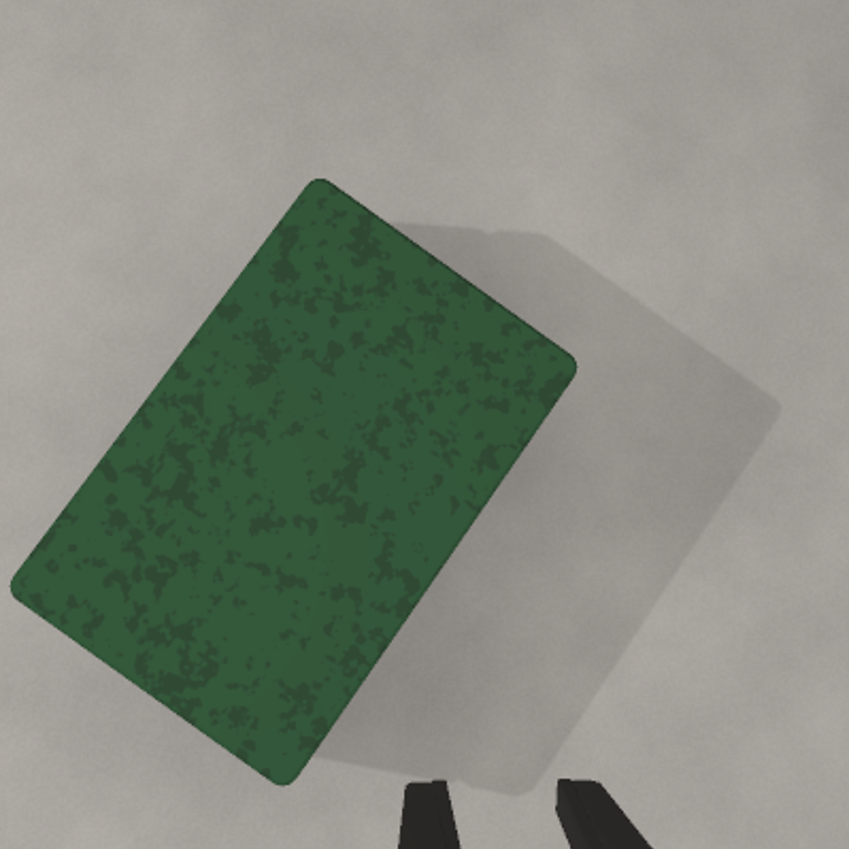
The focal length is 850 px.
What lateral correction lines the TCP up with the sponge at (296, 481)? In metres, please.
0.026 metres to the left
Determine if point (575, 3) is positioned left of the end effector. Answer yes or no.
No
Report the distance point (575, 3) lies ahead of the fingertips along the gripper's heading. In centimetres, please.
Approximately 15.2 centimetres
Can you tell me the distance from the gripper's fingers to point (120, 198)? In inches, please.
Approximately 6.6 inches
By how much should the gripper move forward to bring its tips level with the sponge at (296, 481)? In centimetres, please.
Approximately 9.1 centimetres
